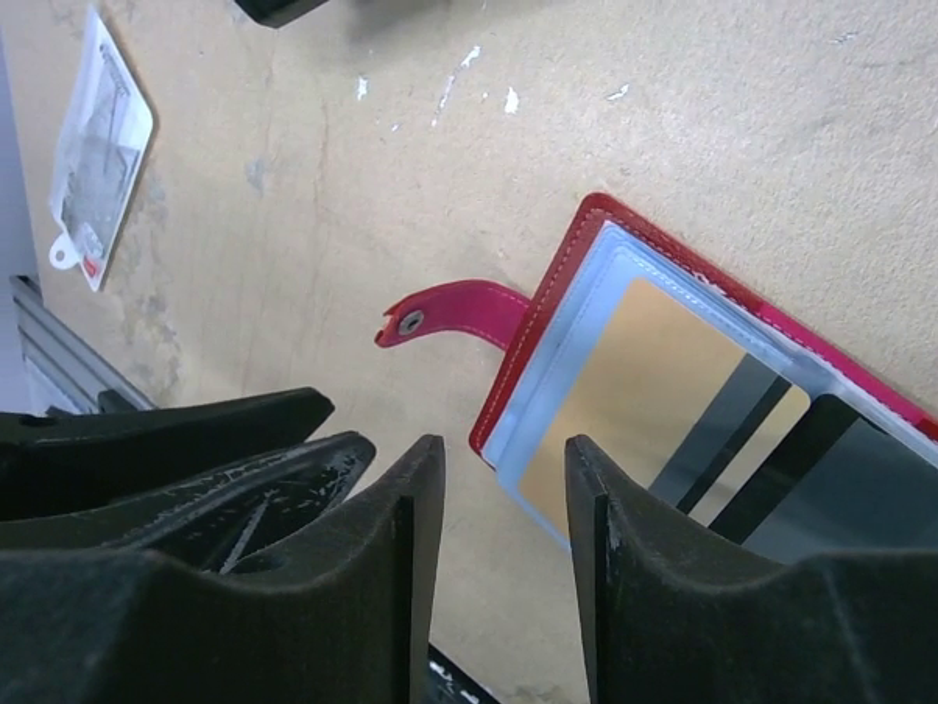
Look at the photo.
How far off is the plastic packet from whoever took this picture?
Answer:
35.9 cm or so.
Horizontally speaking, is the plastic packet right of the tool tip? (Y/N)
Answer:
N.
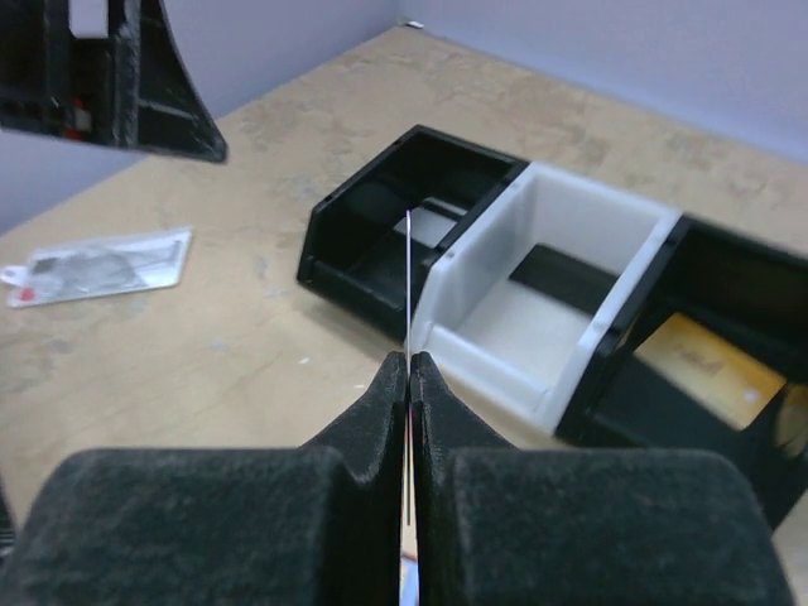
How far off is the gold credit card near (720, 375) from whoever took this picture?
Answer:
35.2 cm or so.
Horizontally speaking, is the gold credit card near (720, 375) right of the tool tip? (Y/N)
Answer:
Y.
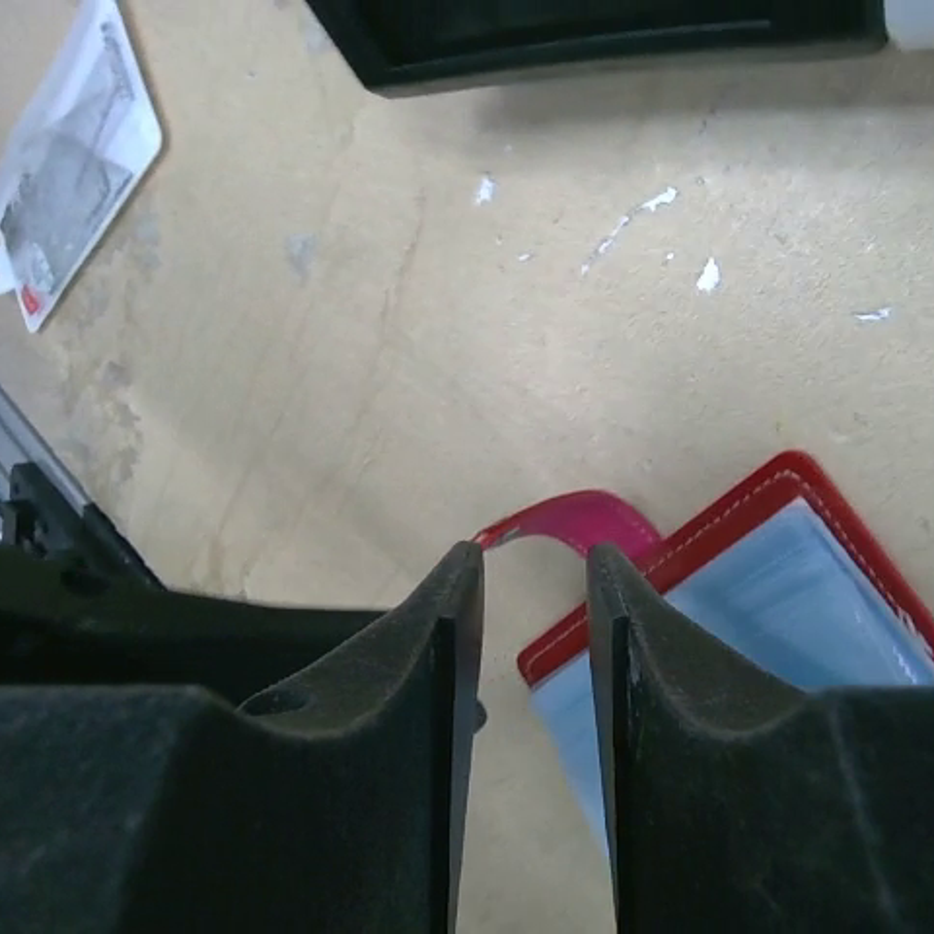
How far off is the plastic packet near (84, 144) from whoever took this picture?
Answer:
32.8 cm or so.
Horizontally speaking, is the plastic packet near (84, 144) right of the tool tip? (Y/N)
Answer:
N.
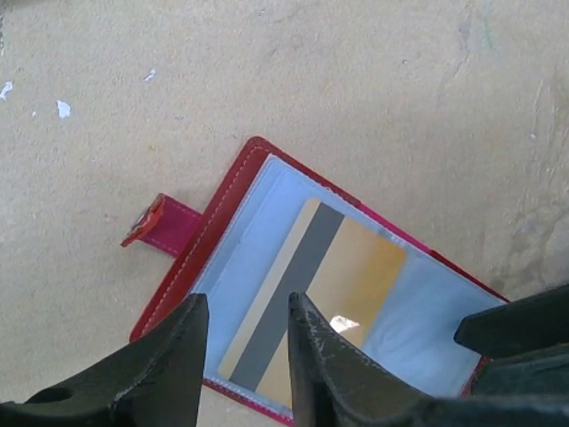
How far off is the gold credit card from whoever took this picture?
Answer:
20.9 cm or so.
Horizontally speaking, is the gold credit card right of the tool tip? (Y/N)
Answer:
Y.
